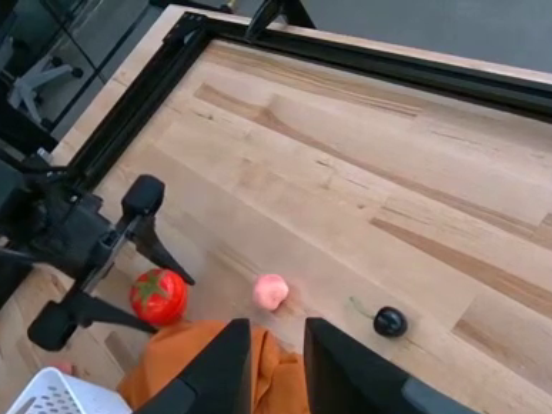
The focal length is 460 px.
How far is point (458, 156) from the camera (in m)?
0.397
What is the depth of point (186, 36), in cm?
69.4
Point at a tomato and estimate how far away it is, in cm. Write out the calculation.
Pixel: (159, 287)
Edge pixels: (130, 296), (186, 296)
Apparent size = 186 - 130 = 56 px
Physical size ≈ 5.3 cm
Depth = focal length × physical size / apparent size = 460 × 5.3 / 56 = 43.5 cm
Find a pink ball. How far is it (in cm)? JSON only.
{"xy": [273, 290], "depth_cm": 41.7}
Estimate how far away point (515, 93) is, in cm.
38.2
